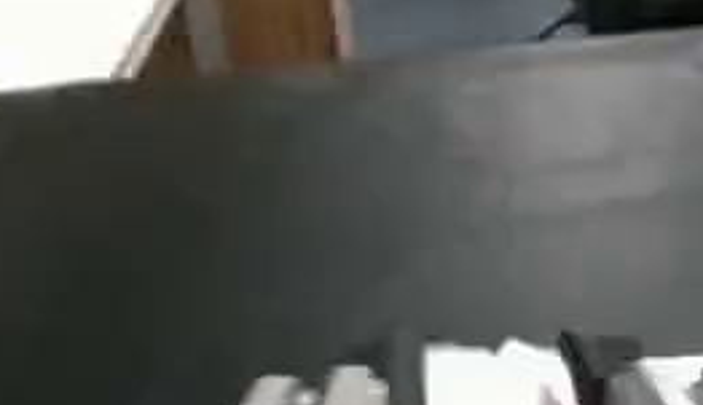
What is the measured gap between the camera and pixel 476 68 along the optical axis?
480 millimetres

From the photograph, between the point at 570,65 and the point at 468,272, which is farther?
the point at 570,65

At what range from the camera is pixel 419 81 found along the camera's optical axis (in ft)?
1.559

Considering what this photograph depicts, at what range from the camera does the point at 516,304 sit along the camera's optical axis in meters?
0.312

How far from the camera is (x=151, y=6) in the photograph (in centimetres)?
69.1

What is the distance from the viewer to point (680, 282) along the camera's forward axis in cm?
30.9

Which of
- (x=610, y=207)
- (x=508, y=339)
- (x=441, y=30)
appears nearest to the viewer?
(x=508, y=339)

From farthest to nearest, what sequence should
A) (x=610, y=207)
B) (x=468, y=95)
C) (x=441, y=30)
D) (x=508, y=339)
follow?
(x=441, y=30) → (x=468, y=95) → (x=610, y=207) → (x=508, y=339)

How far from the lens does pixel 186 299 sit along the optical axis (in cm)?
34.1

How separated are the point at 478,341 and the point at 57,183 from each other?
0.227 m

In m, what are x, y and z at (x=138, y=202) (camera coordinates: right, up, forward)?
(-0.093, 0.001, 0.404)

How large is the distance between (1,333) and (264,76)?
22.1cm

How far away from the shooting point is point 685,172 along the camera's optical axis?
0.369 metres

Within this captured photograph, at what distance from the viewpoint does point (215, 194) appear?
0.403m

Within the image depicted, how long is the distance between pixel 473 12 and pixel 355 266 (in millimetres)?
2695

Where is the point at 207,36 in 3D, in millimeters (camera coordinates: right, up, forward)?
(-174, 207, 1110)

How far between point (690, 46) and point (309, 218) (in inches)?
9.62

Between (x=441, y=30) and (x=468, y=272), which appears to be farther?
(x=441, y=30)

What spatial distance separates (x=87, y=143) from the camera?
0.459 meters

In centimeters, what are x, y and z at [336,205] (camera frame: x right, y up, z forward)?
(-0.5, -0.1, 38.2)

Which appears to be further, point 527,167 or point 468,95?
point 468,95

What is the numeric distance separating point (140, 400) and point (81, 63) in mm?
349

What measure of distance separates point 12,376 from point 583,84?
11.62 inches
